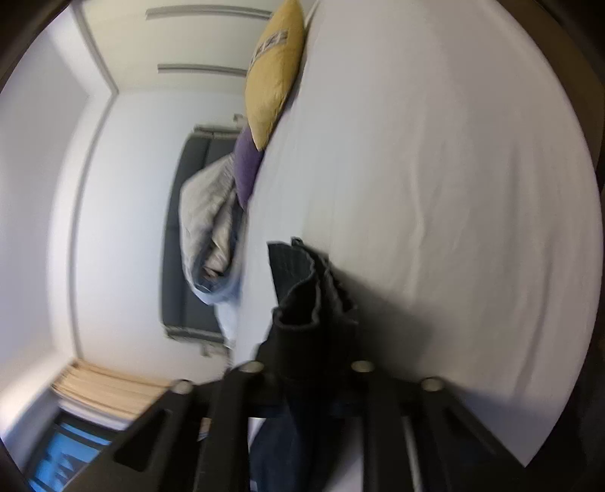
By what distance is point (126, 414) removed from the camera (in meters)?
1.207

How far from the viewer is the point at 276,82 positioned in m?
0.485

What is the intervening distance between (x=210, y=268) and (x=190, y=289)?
1051mm

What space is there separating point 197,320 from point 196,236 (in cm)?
116.2

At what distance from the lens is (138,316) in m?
1.904

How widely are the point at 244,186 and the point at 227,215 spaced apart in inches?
9.65

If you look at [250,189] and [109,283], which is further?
[109,283]

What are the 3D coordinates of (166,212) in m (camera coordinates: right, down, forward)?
(-1.275, -0.471, 1.934)

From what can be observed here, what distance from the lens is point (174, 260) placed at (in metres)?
1.942

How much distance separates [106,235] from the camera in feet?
5.816

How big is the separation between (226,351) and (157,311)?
0.822 meters

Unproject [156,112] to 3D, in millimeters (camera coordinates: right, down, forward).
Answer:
(-1654, -1709, 1884)

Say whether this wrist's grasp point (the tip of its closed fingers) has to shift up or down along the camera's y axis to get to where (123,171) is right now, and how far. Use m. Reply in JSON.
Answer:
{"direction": "up", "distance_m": 0.995}

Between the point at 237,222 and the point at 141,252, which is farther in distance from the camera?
the point at 141,252

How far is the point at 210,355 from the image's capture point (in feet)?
7.076

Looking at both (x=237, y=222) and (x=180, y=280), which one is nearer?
(x=237, y=222)

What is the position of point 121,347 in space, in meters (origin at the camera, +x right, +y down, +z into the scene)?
(-1.892, 0.891, 1.813)

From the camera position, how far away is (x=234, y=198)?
1263 mm

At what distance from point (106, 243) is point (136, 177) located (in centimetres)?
74.8

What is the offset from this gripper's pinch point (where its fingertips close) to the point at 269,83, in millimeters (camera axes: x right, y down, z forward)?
(-92, -536, 384)

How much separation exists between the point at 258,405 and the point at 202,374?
8.372ft

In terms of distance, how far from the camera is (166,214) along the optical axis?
1.978 meters

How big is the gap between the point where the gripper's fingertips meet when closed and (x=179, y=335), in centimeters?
227.2

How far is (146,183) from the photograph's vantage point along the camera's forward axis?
6.287 ft
